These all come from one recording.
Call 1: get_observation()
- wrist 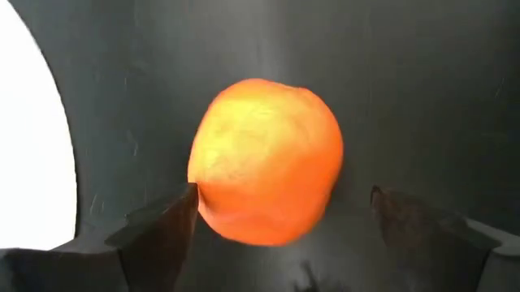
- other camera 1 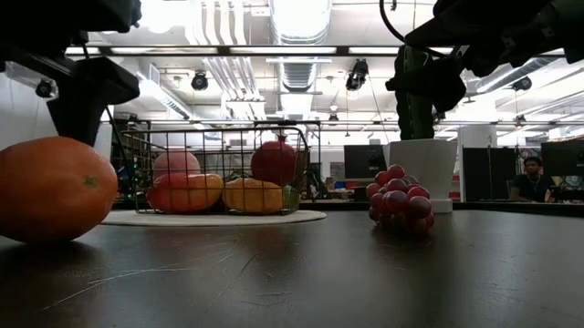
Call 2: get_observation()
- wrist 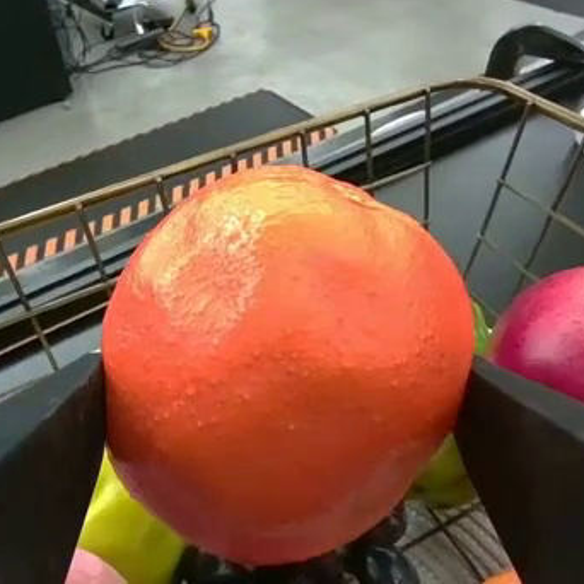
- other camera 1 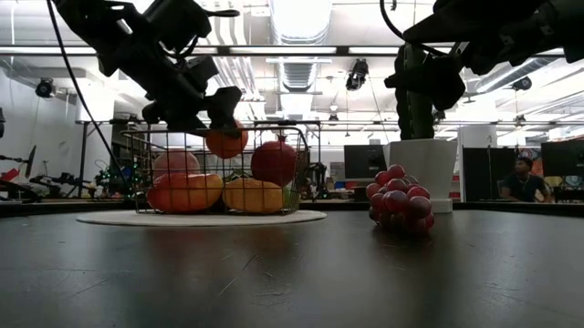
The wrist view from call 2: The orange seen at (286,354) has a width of 6.2 centimeters.
